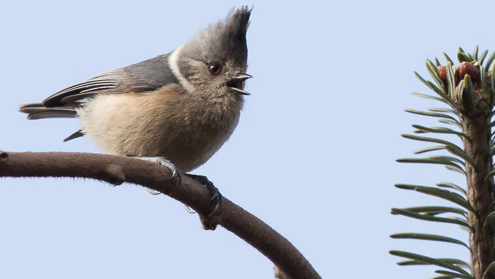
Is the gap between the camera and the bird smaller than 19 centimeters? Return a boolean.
False
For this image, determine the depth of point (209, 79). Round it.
44 centimeters
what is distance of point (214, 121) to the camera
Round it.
42 centimeters
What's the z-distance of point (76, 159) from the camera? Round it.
28 centimeters
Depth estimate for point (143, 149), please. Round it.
42 centimeters
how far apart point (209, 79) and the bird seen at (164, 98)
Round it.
3 centimeters
